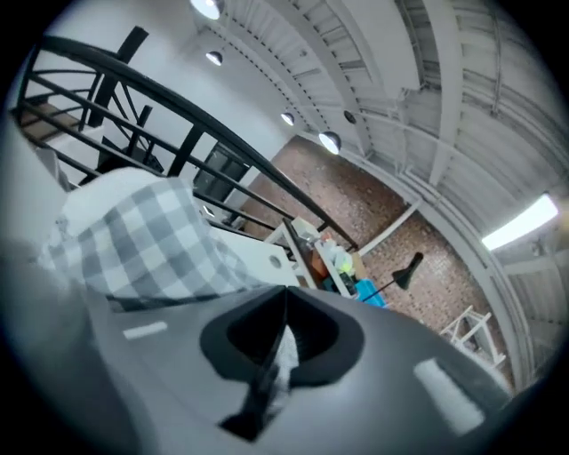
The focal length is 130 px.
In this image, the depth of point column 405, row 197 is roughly 220 cm.
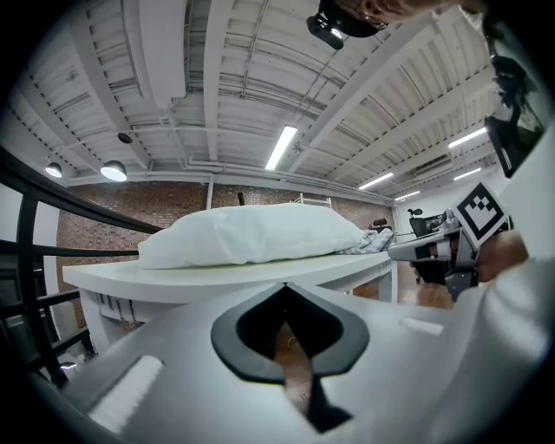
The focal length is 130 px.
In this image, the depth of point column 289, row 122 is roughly 216 cm.
